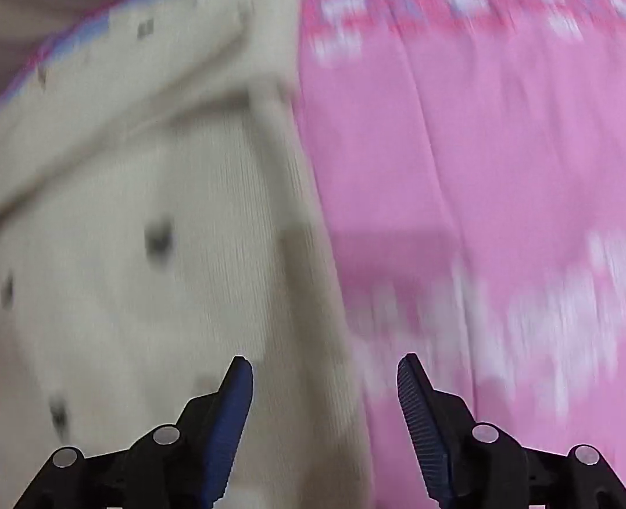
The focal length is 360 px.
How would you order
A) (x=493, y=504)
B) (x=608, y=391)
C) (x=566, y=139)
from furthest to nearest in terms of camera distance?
1. (x=566, y=139)
2. (x=608, y=391)
3. (x=493, y=504)

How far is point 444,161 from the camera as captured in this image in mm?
141

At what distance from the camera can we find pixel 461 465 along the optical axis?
0.064 m

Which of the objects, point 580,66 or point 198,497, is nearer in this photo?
point 198,497

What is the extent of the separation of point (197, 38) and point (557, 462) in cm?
28.3

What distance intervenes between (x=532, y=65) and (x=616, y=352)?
5.96 inches

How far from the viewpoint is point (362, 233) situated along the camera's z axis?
138 millimetres

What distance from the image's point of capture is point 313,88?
16.9 centimetres

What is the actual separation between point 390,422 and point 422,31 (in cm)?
19.9

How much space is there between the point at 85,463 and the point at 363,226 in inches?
4.90

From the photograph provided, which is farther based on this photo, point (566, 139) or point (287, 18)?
point (287, 18)

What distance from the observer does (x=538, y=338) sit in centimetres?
11.0

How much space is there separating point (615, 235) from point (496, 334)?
7.5cm

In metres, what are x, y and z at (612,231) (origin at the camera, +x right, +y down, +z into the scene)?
(0.131, -0.012, 0.114)

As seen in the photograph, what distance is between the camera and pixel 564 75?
0.141 metres

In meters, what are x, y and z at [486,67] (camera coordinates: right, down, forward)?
(0.090, -0.100, 0.151)

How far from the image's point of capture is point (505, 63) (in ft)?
0.492

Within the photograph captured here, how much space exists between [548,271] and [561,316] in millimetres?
18

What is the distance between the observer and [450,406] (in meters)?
0.082

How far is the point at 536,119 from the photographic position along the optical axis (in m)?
0.137

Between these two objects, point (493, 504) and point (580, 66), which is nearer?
point (493, 504)

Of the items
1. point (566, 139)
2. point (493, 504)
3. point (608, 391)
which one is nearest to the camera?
point (493, 504)

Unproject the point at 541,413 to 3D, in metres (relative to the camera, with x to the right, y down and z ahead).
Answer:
(0.084, 0.058, 0.101)
